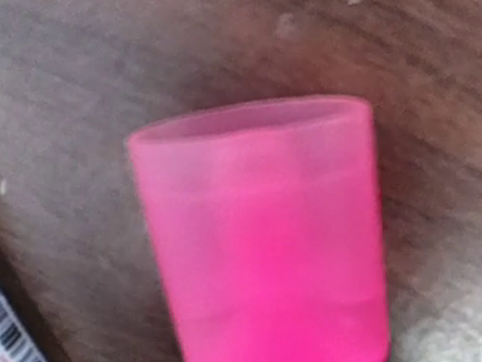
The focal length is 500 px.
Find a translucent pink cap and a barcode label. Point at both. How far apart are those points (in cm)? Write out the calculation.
Translucent pink cap: pixel (258, 192), depth ≈ 4.9 cm
Barcode label: pixel (0, 330), depth ≈ 6.7 cm
Offset across the image ≈ 4.7 cm
Depth offset = 6.7 - 4.9 = 1.8 cm
Total distance = √(offset across the image² + depth offset²) = √(4.7² + 1.8²) = 5.0 cm
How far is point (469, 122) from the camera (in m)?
0.060
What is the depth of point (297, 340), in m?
0.056
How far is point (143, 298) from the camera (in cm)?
7.3
